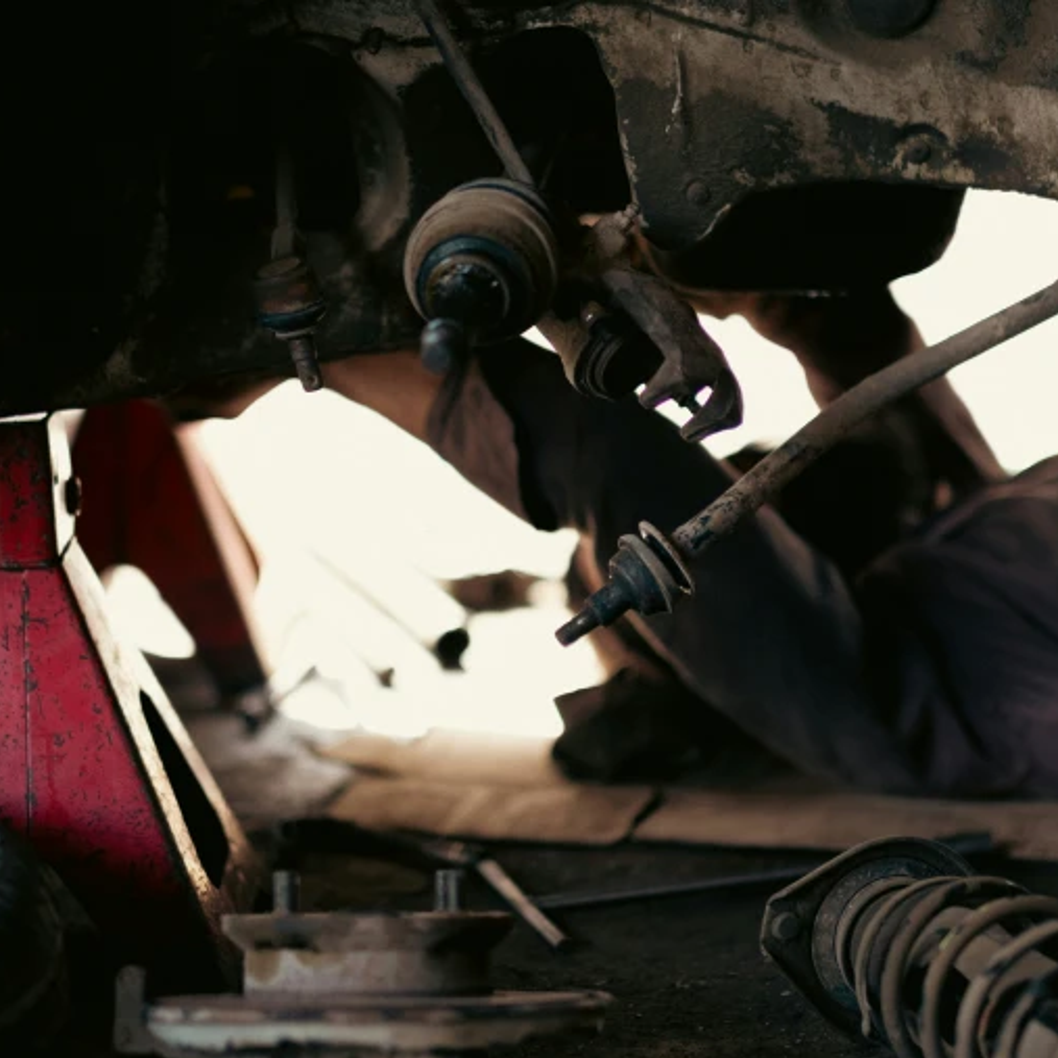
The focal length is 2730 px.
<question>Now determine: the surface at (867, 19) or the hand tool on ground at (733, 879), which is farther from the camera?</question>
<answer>The hand tool on ground at (733, 879).</answer>
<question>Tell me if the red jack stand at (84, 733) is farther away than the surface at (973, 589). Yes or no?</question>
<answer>No.</answer>
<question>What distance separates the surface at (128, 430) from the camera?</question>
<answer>214 cm.</answer>
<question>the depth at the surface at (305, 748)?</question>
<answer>204 cm.</answer>
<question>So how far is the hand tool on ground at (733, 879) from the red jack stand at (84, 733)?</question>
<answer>43 cm.</answer>
